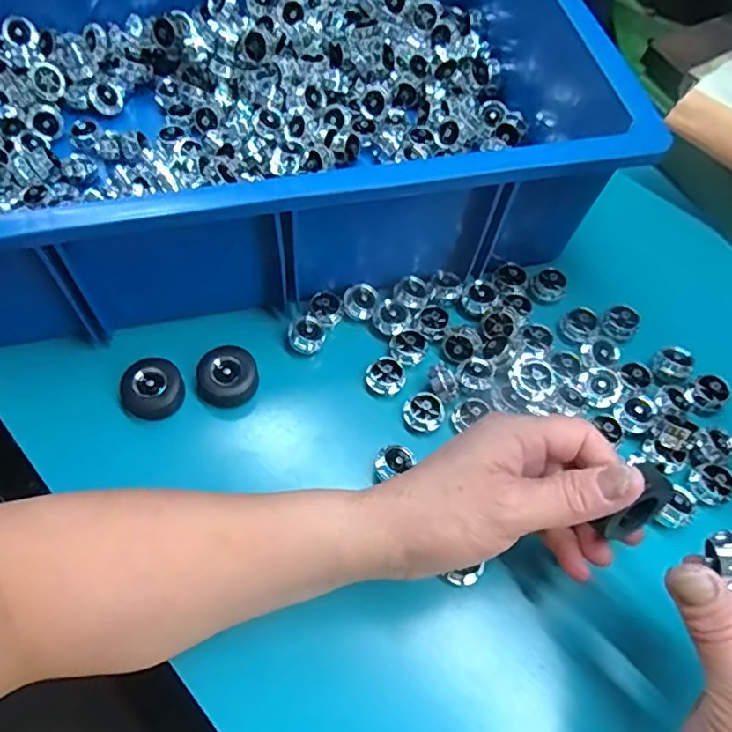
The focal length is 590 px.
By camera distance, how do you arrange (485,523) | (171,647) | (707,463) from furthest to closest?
(707,463), (171,647), (485,523)

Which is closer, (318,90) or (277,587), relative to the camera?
(277,587)

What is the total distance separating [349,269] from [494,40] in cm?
27.6

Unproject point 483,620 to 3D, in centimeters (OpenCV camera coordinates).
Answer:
(6.3, 13.9, 31.1)

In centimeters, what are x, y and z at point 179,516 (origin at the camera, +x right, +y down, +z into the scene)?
(-8.9, 7.3, 26.9)

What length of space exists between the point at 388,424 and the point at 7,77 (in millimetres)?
404

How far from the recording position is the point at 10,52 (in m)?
0.48

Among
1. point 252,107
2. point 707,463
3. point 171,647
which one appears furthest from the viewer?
point 252,107

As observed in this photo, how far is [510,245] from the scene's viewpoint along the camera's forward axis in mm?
429

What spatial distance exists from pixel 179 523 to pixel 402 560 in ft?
0.35

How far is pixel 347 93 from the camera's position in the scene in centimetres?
50.7

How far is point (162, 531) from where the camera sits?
26.2 cm

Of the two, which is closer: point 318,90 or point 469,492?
point 469,492

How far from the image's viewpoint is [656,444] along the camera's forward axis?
366 mm

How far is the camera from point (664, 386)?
1.274ft

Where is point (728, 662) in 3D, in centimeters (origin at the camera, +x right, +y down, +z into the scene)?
(13.9, 11.6, 22.6)

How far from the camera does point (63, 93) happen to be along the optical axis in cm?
48.8

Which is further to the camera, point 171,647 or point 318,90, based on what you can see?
point 318,90

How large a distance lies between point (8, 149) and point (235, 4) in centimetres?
21.7

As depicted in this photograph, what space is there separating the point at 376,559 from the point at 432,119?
37.0 centimetres

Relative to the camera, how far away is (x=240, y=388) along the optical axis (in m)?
0.36

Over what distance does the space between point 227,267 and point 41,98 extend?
24.7 cm

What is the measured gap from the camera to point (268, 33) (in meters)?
0.48
